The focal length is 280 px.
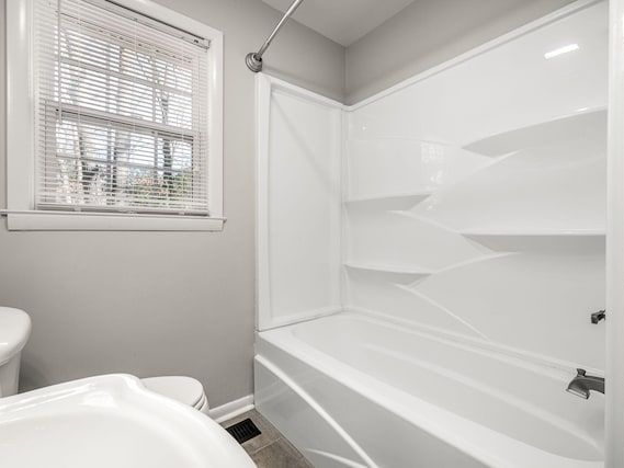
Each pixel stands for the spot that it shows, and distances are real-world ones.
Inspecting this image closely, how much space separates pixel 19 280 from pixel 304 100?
1872 millimetres

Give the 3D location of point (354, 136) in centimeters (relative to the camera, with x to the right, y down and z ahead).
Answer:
(33, -76, 223)

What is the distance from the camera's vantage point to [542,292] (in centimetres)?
141

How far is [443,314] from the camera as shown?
5.65 ft

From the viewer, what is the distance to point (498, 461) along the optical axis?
31.4 inches

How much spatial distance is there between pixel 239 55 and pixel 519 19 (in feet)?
4.90

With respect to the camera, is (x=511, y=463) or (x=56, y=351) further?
(x=56, y=351)

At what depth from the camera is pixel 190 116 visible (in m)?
1.56

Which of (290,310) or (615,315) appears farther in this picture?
(290,310)

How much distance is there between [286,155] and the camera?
1940 millimetres

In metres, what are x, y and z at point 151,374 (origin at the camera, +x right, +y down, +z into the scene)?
(-0.82, 0.72, 1.40)

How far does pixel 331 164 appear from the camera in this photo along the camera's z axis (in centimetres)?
221

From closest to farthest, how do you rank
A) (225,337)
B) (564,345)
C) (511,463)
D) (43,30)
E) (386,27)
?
(511,463)
(43,30)
(564,345)
(225,337)
(386,27)

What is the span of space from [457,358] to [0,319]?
1921 millimetres

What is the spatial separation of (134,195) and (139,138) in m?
0.30

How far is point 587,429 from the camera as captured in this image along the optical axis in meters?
1.17

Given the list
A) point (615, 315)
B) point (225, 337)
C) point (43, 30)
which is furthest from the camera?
point (225, 337)

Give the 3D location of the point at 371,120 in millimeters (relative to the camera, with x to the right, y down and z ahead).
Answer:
(430, -839, 2113)

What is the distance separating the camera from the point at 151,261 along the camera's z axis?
140 cm

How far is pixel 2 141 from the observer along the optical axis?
105 cm

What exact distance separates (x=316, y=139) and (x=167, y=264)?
4.41 ft

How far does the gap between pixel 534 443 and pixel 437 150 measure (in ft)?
4.84

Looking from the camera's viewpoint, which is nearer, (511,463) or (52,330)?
(511,463)
